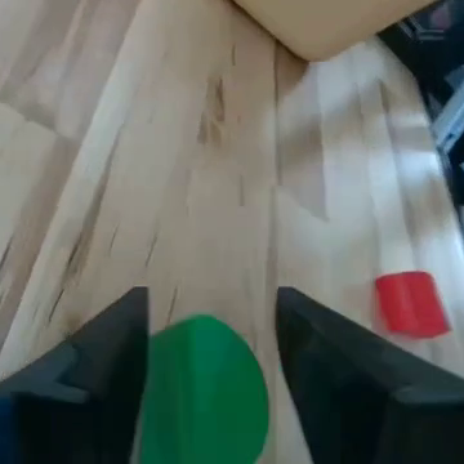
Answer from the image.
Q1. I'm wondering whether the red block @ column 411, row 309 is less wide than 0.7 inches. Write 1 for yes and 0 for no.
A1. 0

